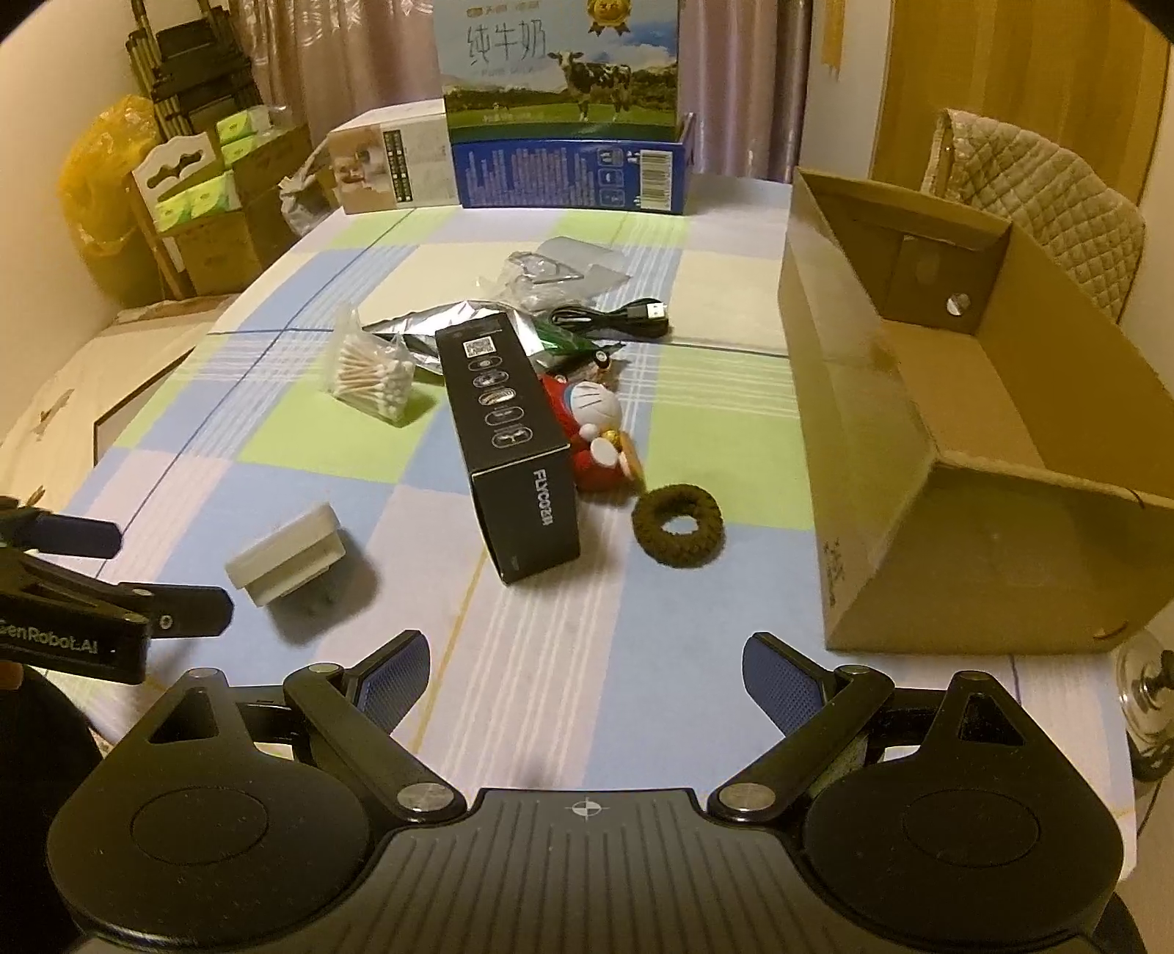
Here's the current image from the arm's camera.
### Which is more close to camera, the black box near x=515, y=448 or the cardboard box near x=988, y=435?
The black box.

### Say the depth of the red Doraemon toy near x=588, y=412. In cm, please.
29.6cm.

### How wide must the gripper open to fit around the black box near x=515, y=448 in cm?
4.2cm.

